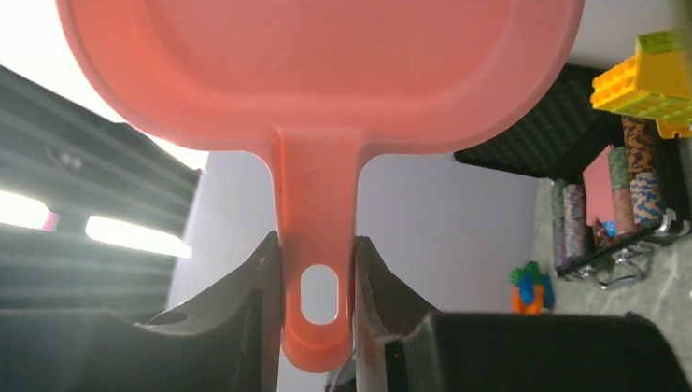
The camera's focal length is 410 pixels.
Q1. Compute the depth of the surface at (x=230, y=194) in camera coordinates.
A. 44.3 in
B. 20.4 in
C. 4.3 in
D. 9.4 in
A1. A.

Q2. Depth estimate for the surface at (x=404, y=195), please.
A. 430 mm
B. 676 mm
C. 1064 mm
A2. C.

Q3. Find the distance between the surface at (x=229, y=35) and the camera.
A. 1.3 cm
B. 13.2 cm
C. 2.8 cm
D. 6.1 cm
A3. B.

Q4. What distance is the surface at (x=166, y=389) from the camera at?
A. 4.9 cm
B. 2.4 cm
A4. A.

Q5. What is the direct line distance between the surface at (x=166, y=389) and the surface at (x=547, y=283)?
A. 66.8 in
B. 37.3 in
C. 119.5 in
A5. B.

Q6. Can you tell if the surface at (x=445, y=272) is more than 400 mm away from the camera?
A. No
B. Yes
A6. B.

